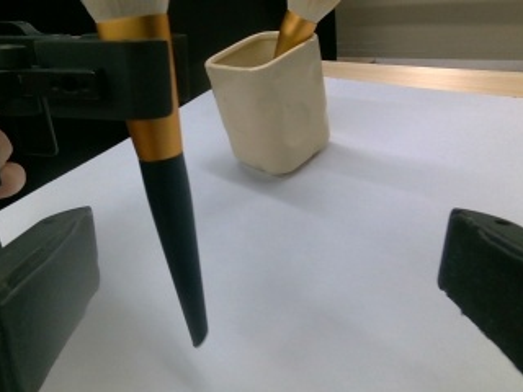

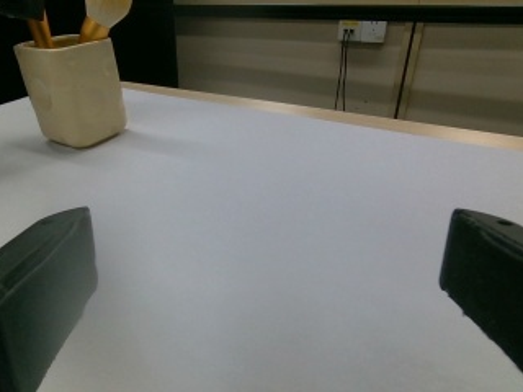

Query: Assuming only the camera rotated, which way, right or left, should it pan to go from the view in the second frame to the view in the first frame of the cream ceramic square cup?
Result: left
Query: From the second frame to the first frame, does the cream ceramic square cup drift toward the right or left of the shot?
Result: right
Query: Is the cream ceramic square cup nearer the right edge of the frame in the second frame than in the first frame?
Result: no
